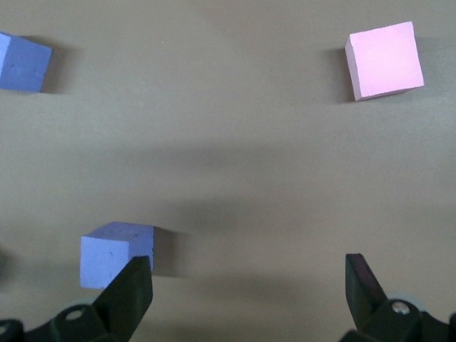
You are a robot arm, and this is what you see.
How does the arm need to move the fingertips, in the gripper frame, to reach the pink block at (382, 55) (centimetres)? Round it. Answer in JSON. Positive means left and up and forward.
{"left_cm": -12, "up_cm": 12, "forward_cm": 17}

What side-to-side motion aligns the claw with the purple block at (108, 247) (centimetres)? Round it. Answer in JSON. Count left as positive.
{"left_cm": 17}

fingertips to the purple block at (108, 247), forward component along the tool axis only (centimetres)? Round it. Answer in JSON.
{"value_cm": 19}

